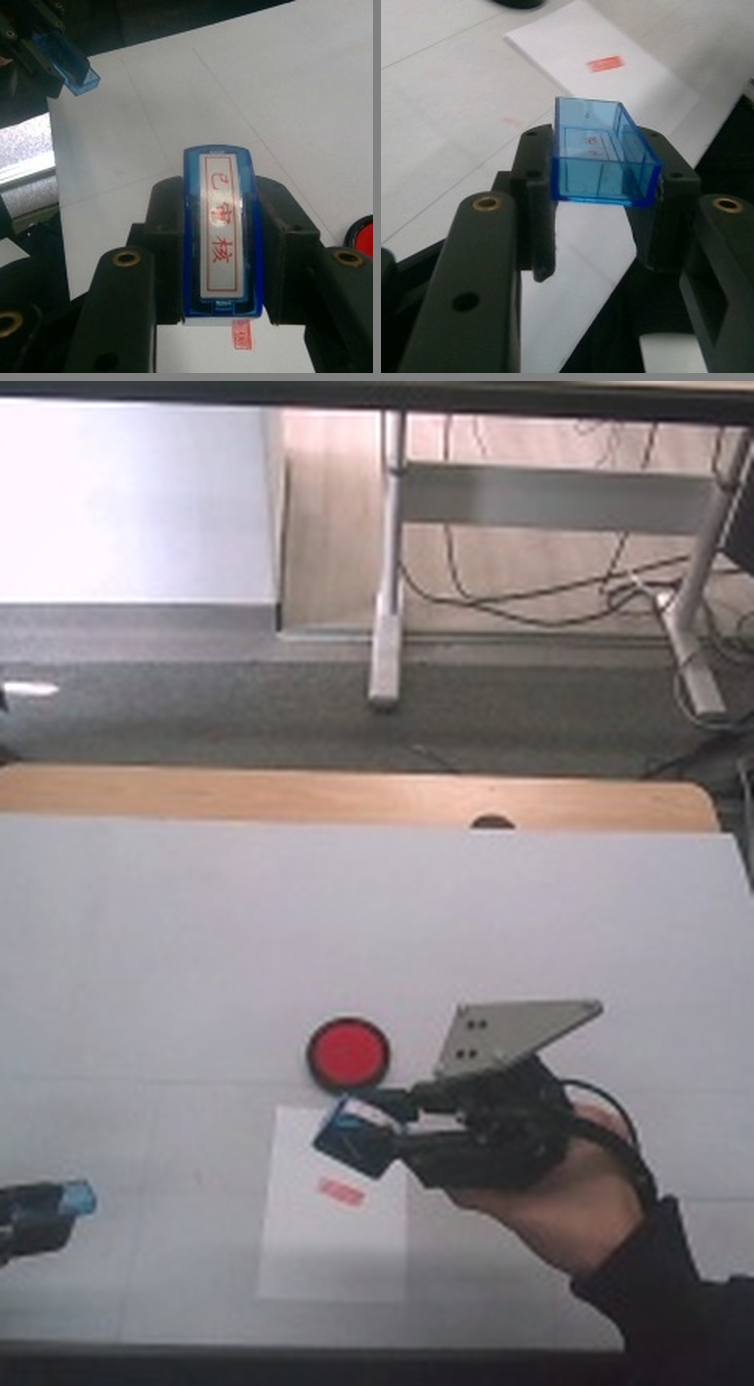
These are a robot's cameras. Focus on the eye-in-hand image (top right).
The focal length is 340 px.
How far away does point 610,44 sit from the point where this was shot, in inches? 11.9 inches.
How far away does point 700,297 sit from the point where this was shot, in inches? 3.2 inches.
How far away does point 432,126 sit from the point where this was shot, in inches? 8.2 inches.
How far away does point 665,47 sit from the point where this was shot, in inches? 12.9 inches.
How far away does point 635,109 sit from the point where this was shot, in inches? 10.7 inches.
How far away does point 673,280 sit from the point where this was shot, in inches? 9.4 inches.
